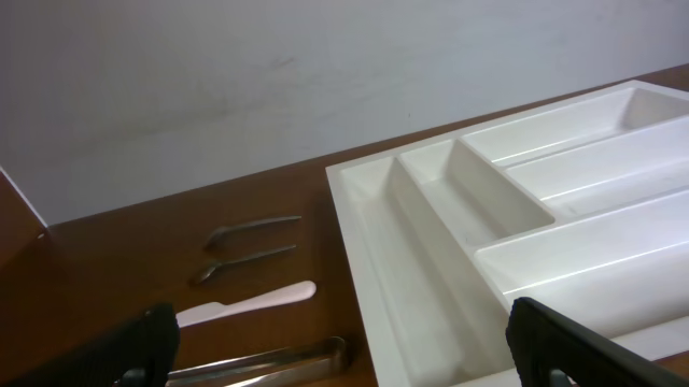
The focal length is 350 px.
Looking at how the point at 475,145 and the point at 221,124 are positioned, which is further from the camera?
the point at 221,124

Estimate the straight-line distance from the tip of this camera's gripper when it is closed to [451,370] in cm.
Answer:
19.6

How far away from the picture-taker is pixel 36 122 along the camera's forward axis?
546mm

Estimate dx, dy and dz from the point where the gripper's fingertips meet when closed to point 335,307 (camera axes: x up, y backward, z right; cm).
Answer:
(-7.0, -22.1, -0.9)

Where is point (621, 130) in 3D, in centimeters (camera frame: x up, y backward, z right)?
(8.4, -45.6, 36.3)

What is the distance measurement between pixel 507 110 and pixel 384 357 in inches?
21.27

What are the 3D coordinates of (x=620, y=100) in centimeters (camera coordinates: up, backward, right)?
(12.2, -44.8, 35.5)

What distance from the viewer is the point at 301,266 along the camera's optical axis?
0.378m

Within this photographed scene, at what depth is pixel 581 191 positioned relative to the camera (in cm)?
36.8

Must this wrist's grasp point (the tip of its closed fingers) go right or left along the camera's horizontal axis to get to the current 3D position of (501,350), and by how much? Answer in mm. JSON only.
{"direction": "right", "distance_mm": 106}

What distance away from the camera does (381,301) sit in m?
0.235

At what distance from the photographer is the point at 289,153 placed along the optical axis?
61.3cm

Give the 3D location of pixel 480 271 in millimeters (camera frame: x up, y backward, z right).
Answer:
(-54, -244, 94)

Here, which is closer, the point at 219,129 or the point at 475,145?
the point at 475,145

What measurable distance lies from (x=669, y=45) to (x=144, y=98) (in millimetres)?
864

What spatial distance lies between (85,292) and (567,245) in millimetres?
532

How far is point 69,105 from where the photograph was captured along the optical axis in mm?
538

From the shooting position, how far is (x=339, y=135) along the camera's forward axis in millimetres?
606

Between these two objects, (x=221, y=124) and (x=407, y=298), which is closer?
(x=407, y=298)

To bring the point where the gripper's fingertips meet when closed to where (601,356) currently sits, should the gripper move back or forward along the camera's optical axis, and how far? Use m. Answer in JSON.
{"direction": "back", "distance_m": 0.032}

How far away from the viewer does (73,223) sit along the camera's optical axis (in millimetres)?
628

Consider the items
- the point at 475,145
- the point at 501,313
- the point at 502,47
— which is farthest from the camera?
the point at 502,47

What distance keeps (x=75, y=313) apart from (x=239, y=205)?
0.768ft

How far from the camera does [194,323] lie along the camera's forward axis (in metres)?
0.339

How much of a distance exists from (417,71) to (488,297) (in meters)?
0.425

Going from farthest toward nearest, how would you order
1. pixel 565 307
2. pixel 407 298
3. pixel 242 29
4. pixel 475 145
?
pixel 242 29 → pixel 475 145 → pixel 407 298 → pixel 565 307

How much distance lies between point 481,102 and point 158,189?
1.935ft
